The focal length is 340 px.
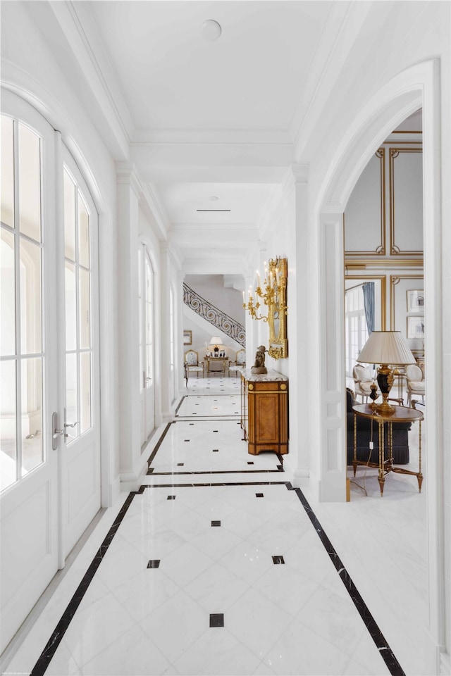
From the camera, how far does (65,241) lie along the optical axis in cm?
238

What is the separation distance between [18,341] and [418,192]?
21.6 feet

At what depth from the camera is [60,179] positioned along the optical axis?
7.24 feet

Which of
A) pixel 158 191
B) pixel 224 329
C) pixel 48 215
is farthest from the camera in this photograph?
pixel 224 329

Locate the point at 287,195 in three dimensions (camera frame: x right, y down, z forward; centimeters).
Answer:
(68, -157, 368)

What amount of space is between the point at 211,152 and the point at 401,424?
343cm

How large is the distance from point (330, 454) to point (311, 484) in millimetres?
390

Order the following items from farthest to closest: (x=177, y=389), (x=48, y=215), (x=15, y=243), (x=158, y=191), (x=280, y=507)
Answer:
1. (x=177, y=389)
2. (x=158, y=191)
3. (x=280, y=507)
4. (x=48, y=215)
5. (x=15, y=243)

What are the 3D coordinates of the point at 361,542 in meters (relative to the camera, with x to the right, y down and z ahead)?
(0.98, 1.48, 2.42)

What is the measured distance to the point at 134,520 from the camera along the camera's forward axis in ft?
9.12

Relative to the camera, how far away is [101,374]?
9.86 ft

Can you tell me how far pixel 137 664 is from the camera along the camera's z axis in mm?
1531

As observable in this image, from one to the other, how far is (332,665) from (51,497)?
1.73m

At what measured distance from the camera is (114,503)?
304 centimetres

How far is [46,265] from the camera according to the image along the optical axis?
2051mm

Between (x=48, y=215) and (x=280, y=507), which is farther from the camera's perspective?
(x=280, y=507)

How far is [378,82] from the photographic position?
6.52ft

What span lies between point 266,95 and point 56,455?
323cm

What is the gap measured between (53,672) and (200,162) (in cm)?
378

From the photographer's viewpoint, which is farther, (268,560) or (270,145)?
(270,145)

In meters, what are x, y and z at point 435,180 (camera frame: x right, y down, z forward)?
(0.90, -0.67, 1.43)

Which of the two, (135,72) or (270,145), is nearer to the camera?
(135,72)

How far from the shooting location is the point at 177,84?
269 centimetres
